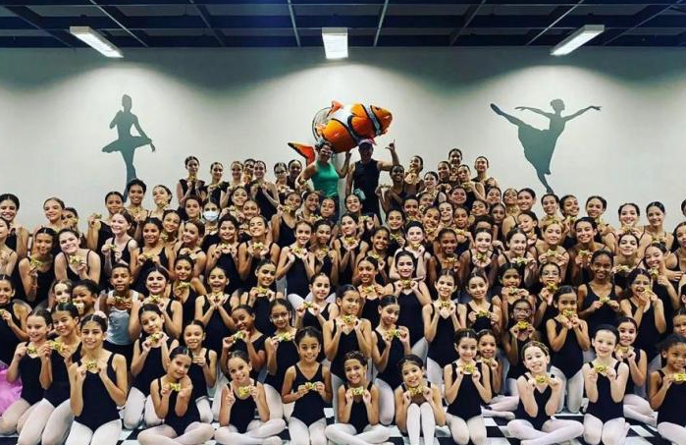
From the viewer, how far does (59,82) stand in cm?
933

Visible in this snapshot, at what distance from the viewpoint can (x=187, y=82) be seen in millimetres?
9356

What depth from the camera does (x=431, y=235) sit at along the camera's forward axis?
5.91 metres

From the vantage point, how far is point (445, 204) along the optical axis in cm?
632

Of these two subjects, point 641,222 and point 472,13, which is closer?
point 472,13

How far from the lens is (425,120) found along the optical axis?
30.7 feet

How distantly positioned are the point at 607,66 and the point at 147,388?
892cm

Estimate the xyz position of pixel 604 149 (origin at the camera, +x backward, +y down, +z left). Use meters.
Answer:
(-9.45, -1.26, -4.55)

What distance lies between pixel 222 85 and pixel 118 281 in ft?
17.7

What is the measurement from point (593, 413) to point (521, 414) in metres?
0.58

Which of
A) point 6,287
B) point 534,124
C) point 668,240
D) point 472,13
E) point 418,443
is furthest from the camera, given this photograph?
point 534,124

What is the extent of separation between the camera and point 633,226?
6.05m

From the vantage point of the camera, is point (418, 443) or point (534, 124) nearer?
point (418, 443)

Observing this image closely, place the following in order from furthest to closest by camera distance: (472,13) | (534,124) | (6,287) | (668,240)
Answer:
1. (534,124)
2. (472,13)
3. (668,240)
4. (6,287)

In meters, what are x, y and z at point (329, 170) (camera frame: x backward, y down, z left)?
(-7.35, -0.71, 0.19)

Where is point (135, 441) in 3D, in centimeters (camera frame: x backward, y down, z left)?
(-428, 176, 167)

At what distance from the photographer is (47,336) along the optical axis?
182 inches

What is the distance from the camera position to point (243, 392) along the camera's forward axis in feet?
13.6

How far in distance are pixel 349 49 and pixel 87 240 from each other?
5.45 metres

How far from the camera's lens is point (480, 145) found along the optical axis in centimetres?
943

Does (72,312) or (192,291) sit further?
(192,291)

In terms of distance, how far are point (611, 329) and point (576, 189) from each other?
18.9 ft

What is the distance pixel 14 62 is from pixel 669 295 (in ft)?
34.0
